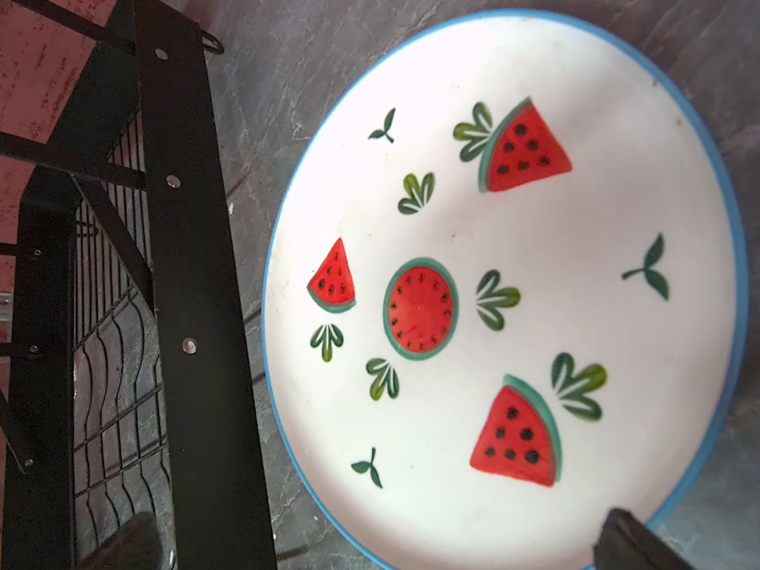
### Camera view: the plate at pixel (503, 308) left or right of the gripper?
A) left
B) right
B

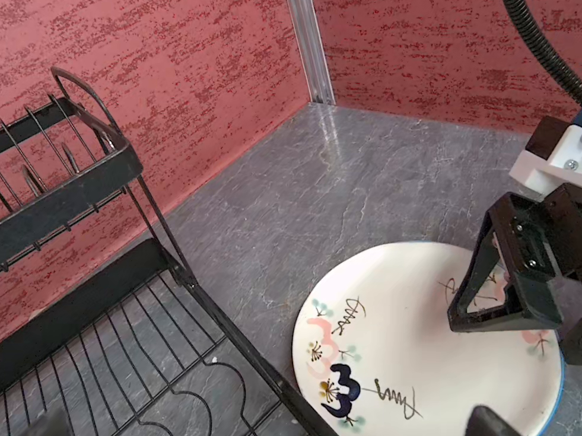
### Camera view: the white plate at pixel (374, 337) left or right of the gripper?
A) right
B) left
A

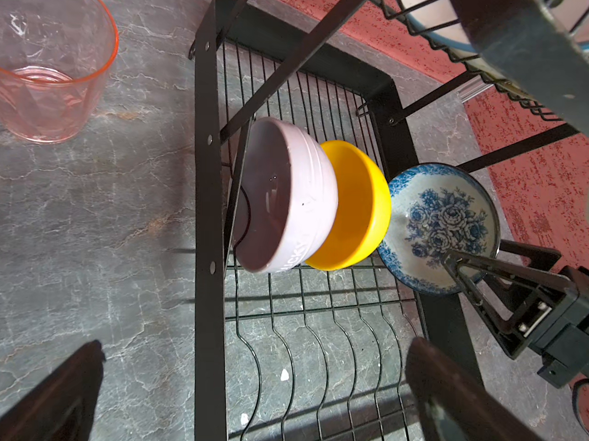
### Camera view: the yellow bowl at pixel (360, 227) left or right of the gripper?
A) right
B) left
A

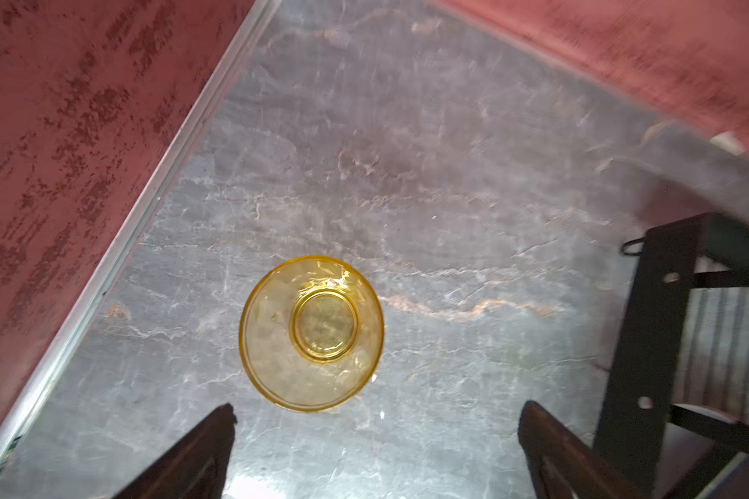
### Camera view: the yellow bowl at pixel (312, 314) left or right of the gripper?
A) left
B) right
A

